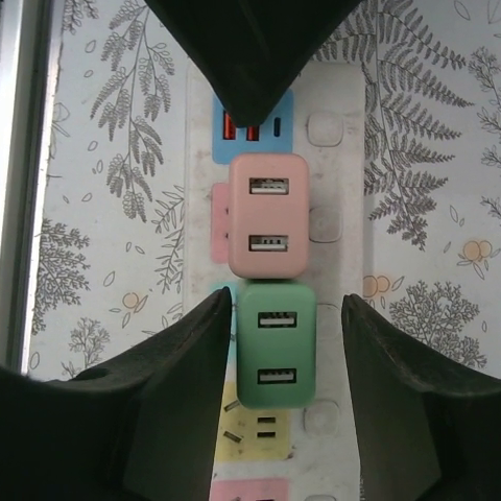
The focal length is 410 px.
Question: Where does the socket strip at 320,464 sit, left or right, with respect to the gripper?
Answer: Right.

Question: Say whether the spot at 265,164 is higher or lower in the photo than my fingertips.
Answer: Higher.

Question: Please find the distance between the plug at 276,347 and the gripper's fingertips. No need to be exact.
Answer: 2 cm.

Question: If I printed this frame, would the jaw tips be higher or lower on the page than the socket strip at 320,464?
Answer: Higher.

